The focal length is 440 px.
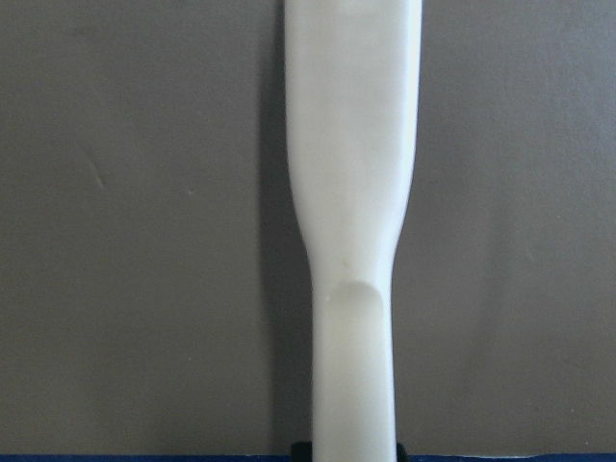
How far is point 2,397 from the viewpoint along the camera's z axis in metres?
0.24

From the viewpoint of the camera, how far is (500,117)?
9.37 inches

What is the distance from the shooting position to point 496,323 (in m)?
0.26

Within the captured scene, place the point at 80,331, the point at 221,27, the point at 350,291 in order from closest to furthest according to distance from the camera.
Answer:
the point at 350,291
the point at 221,27
the point at 80,331

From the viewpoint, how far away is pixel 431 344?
0.843 ft

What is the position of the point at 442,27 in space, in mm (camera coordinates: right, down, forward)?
(68, -104, 228)

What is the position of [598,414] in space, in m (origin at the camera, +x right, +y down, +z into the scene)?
(0.179, 0.114, 0.274)

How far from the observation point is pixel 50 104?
22.0 centimetres

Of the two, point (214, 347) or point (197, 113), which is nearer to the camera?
point (197, 113)

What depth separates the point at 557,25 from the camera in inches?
9.14

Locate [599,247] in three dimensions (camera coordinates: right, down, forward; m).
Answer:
(0.167, 0.011, 0.255)

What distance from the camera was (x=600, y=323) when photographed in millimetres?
263

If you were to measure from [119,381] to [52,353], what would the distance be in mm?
39

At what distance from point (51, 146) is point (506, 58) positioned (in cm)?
23.8

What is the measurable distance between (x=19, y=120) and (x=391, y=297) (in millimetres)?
213

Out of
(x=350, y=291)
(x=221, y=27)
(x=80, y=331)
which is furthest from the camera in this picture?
(x=80, y=331)

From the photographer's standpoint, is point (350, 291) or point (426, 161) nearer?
point (350, 291)

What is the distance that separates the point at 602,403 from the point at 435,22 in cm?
24.7

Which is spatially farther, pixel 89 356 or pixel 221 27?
pixel 89 356

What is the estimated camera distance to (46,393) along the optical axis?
0.24 meters

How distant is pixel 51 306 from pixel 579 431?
0.32 m

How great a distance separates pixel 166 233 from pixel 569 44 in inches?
9.24

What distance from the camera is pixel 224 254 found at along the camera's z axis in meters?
0.24
